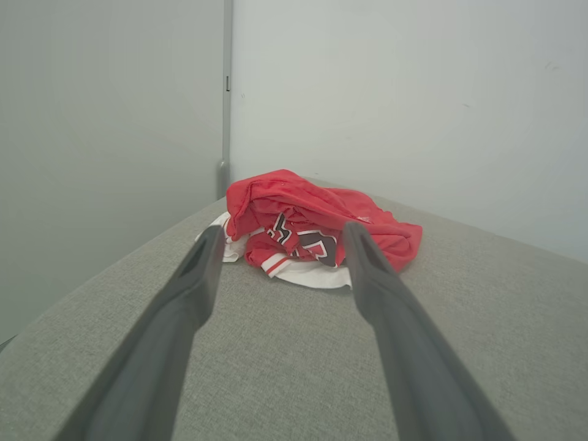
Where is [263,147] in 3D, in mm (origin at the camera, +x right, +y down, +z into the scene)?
(-85, -200, 815)

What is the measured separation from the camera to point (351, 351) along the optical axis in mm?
248

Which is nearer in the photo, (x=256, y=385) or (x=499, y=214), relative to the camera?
(x=256, y=385)

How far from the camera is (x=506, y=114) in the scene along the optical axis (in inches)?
21.24

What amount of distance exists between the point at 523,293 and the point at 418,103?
423 millimetres

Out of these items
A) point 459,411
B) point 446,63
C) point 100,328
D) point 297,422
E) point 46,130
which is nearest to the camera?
point 459,411

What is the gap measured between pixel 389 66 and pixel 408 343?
25.86 inches

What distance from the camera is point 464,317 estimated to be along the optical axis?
0.286 meters

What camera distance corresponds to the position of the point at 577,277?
0.367 m

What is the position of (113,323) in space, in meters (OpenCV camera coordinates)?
(-0.157, 0.090, 0.261)

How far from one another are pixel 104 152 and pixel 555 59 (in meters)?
0.808

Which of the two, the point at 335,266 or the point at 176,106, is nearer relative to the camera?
the point at 335,266

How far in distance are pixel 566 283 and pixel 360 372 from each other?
1.009 ft

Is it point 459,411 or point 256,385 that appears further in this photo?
point 256,385

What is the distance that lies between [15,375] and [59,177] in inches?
14.43

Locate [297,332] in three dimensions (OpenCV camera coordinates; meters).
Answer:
(0.003, 0.096, 0.260)

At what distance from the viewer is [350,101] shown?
0.661 metres

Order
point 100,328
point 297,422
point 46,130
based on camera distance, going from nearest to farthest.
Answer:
point 297,422
point 100,328
point 46,130

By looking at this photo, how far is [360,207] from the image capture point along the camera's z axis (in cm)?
38.0

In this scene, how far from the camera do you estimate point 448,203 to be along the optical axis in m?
0.647

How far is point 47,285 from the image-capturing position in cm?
52.0

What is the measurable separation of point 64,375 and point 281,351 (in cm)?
16.5

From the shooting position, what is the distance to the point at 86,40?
45.3cm
